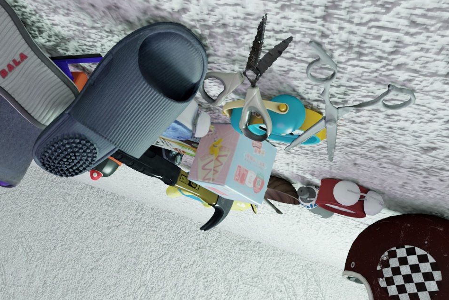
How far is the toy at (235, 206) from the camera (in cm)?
101.6
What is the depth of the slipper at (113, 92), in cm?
46.5
